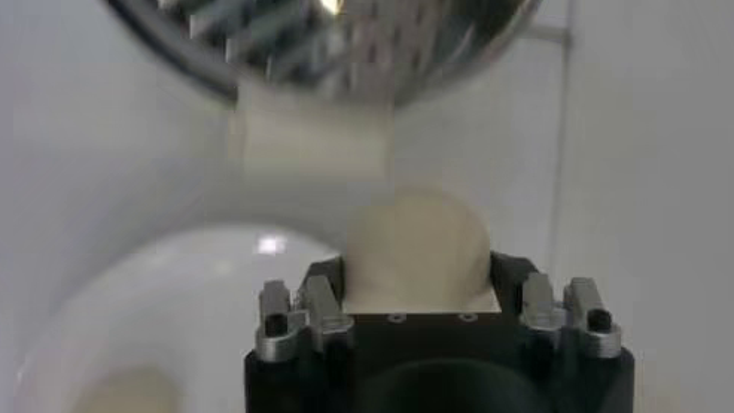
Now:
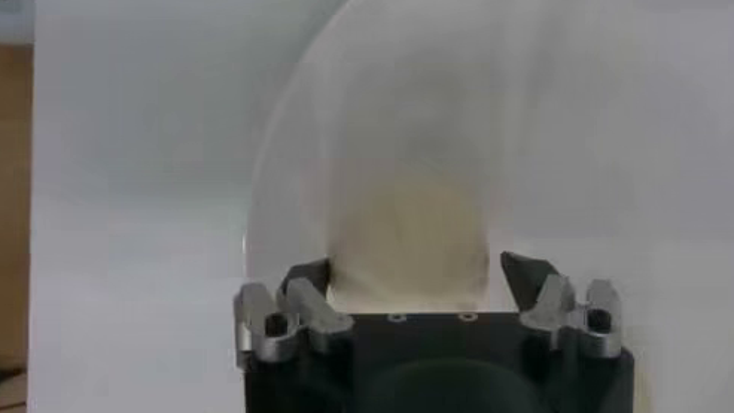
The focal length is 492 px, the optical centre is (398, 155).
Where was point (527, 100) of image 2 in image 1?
[211, 322]
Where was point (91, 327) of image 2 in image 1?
out of view
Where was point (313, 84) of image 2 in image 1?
[64, 327]
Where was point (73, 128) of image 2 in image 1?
out of view
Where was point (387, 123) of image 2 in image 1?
[117, 342]
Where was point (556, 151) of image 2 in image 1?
[229, 351]
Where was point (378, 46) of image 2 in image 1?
[111, 301]
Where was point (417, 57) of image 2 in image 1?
[138, 303]
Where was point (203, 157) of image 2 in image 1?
out of view
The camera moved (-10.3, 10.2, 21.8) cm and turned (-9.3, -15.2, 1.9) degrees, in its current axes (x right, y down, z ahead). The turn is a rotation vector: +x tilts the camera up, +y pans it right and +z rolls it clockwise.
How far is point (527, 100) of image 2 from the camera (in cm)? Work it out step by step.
In image 1: (211, 322)
Lens distortion: small
Without the rotation = (211, 322) rotated by (9.3, 15.2, -1.9) degrees = (358, 233)
Disparity in x = 358 - 527 = -169 px
Pixels from centre = 358 - 398 = -40 px
Depth = (focal length * move right - pixels from centre * move ahead) / disparity = (492 * (-10.3) - (-40) * 21.8) / (-169) = (-5067.6 - (-872)) / (-169) = -4195.6 / (-169) = 24.8 cm
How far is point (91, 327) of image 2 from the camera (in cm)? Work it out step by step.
In image 1: out of view, so can't triangulate
Estimated depth ~ 23.7 cm
